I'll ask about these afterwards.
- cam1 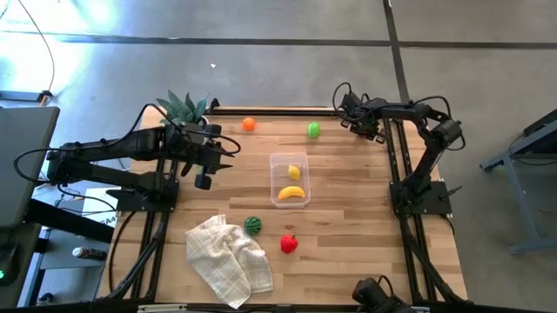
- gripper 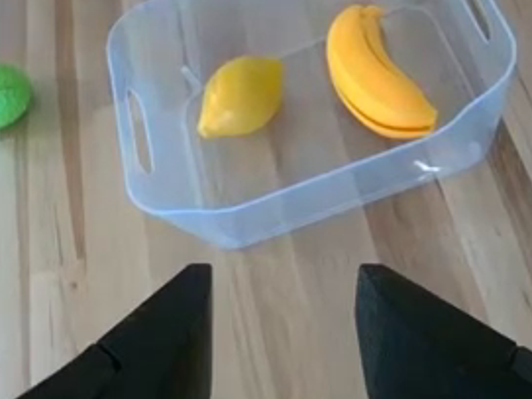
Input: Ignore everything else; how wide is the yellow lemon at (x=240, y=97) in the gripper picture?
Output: Roughly 4.7 cm.
